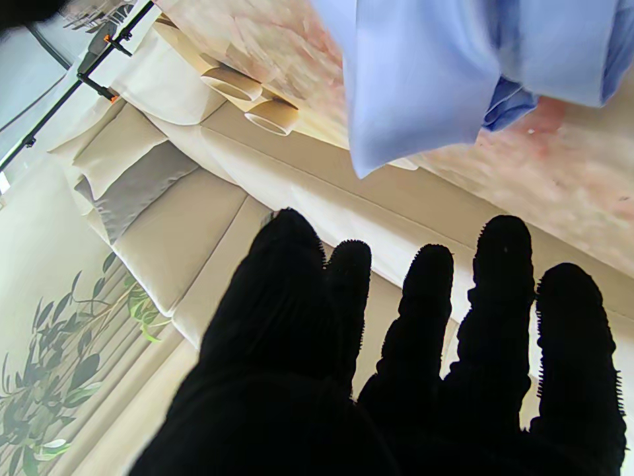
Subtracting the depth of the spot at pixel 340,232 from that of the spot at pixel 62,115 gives 1166mm.
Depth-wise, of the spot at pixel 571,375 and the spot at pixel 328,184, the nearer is the spot at pixel 571,375.
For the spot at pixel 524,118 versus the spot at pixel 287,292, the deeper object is the spot at pixel 524,118.
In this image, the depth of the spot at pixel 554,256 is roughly 346mm.
